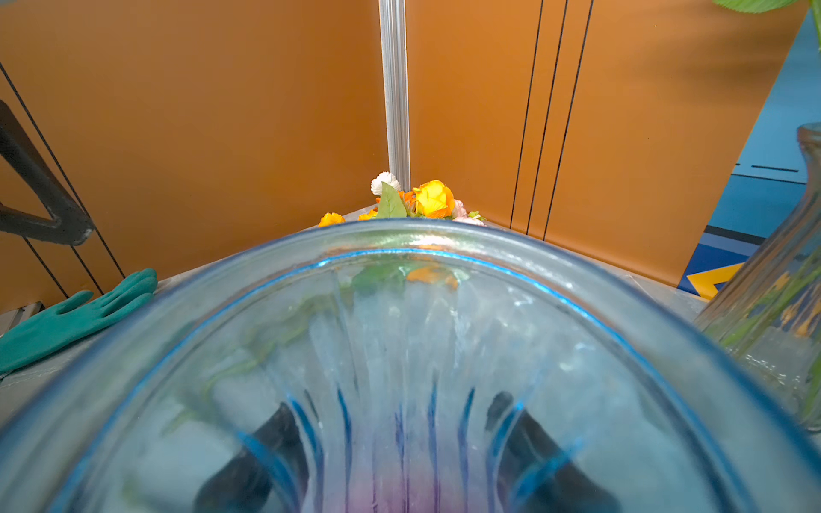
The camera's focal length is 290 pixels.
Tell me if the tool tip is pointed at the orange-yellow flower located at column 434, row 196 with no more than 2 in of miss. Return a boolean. false
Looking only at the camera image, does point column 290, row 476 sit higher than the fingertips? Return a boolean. false
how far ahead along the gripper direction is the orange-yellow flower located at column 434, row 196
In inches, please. 15.2 in
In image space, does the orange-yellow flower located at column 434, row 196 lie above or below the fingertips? above
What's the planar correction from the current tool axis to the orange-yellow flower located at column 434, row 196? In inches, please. right 1.9 in and down 1.8 in
